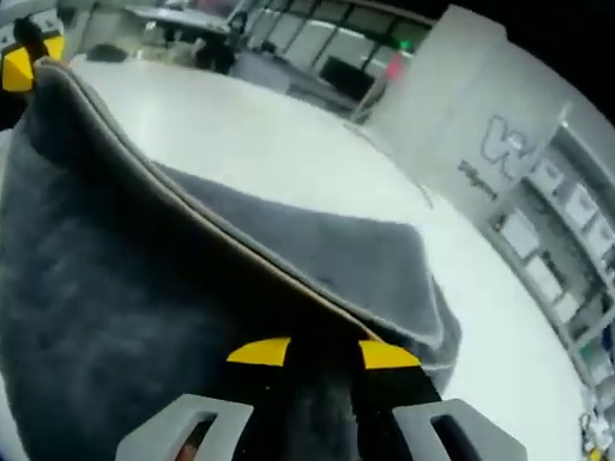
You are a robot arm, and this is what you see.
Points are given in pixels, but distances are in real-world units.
Q: For the log: distance between the spot at 440,244 and the spot at 293,162?
A: approx. 12.5 inches
Q: please estimate depth for the spot at 440,244
A: approx. 17.4 inches
Q: If I drew a straight line from the spot at 502,101 to the spot at 309,173, how long would it be?
A: approx. 114.9 inches
Q: How far is the spot at 293,162 from me, looking through this camera?
A: approx. 14.2 inches
